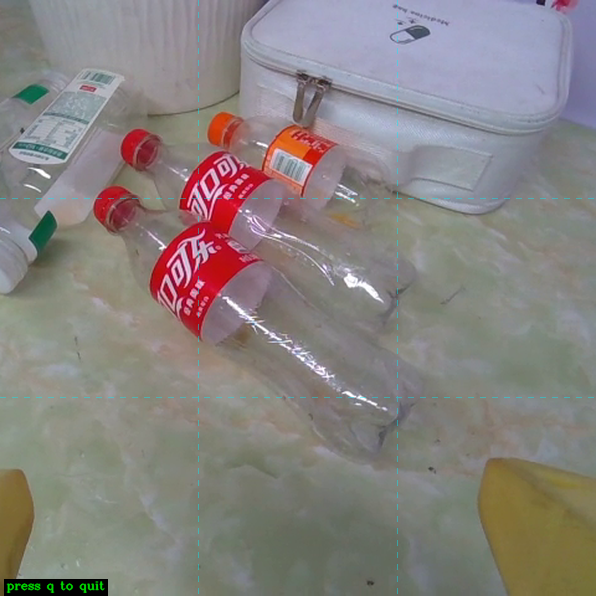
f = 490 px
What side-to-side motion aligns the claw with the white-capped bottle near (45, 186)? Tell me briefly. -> Estimate: 0.138 m to the left.
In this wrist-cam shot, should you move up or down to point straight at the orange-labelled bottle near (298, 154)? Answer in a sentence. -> Shift up.
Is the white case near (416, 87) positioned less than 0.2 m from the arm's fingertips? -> no
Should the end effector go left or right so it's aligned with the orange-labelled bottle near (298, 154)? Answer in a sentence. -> The answer is right.
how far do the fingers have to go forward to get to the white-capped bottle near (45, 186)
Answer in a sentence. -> It's 0.259 m.
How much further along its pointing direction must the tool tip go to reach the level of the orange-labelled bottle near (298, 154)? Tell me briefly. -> Around 0.296 m forward.
